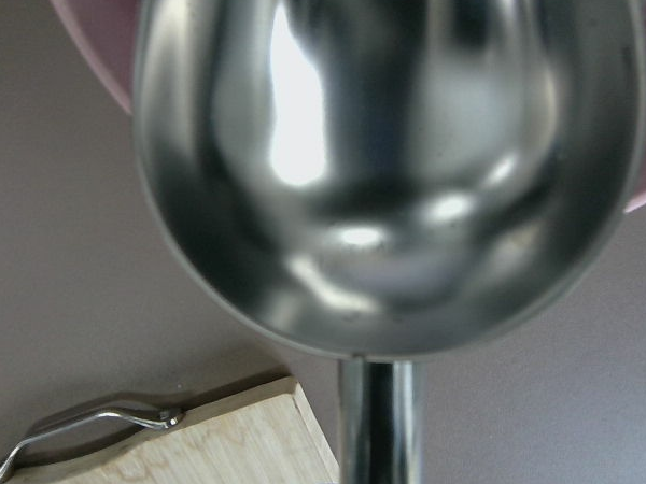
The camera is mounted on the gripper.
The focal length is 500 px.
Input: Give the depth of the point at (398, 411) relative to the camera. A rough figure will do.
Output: 4 inches
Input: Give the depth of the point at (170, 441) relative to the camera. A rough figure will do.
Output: 10 inches
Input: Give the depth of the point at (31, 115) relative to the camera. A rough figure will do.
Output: 9 inches
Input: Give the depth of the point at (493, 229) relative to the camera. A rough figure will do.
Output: 4 inches
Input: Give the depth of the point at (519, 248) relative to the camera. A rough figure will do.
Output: 4 inches
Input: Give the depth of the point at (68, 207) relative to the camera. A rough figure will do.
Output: 9 inches
